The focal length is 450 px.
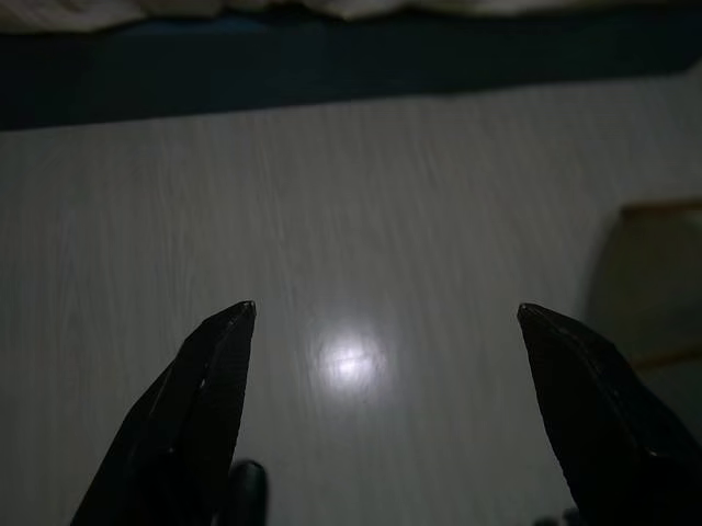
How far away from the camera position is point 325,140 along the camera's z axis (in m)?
0.873

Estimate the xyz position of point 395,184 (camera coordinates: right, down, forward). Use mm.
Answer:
(87, -140, 861)

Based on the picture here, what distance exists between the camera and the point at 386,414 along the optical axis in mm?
718

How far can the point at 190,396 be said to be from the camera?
0.241 feet

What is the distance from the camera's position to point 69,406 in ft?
2.228

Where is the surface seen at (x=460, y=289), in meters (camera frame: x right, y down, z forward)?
(0.201, 0.059, 0.815)

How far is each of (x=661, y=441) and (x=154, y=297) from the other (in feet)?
2.523

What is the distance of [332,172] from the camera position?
2.795ft

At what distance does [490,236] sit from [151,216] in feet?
2.042

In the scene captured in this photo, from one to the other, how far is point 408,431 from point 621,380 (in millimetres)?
688

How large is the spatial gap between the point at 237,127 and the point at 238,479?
61.3cm

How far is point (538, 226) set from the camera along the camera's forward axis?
0.884m

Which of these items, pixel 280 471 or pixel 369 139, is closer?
pixel 280 471

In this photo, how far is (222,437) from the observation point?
0.270ft

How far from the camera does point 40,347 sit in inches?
27.53

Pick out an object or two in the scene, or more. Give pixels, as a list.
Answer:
- wooden chair leg (657,208)
